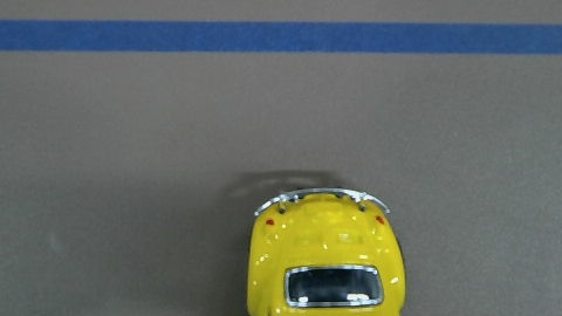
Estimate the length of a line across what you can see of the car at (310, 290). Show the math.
True size ≈ 4.3 cm
Opposite edges: (247, 290), (405, 290)
Size in pixels = 405 − 247 = 158 px
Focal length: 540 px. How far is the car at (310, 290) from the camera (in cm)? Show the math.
Distance = focal length × true size / size in pixels = 540 × 4.3 / 158 = 14.7 cm
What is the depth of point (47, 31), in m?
0.175
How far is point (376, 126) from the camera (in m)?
0.178
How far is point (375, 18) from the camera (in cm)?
18.0
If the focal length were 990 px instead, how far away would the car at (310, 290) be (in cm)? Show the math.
Distance = focal length × true size / size in pixels = 990 × 4.3 / 158 = 26.9 cm
